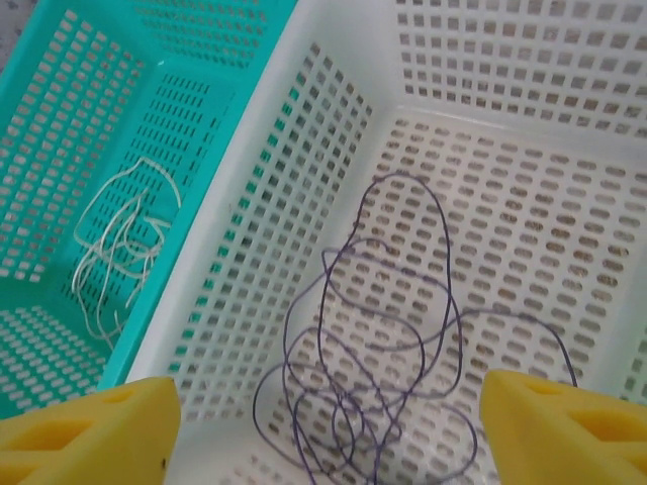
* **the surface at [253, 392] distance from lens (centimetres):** 28.4
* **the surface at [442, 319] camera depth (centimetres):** 25.8
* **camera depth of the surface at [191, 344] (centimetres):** 23.2
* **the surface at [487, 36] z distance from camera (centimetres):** 22.1
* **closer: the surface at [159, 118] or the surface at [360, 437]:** surface at [360, 437]
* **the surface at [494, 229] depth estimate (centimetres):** 25.8
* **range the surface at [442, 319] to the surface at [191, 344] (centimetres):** 15.8
